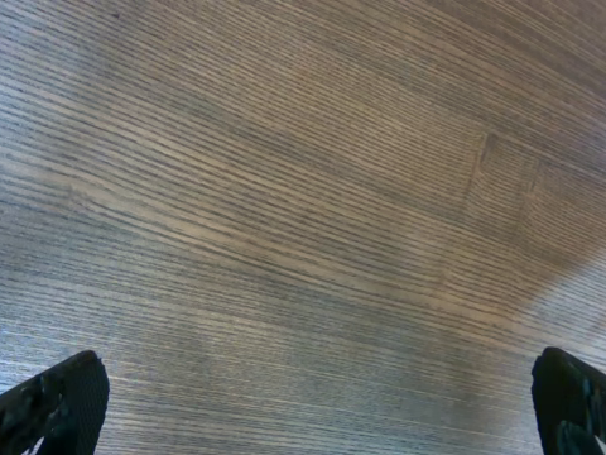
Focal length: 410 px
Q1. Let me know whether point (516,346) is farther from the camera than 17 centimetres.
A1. yes

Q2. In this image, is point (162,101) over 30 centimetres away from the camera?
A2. no

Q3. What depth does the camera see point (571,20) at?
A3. 21.7 centimetres

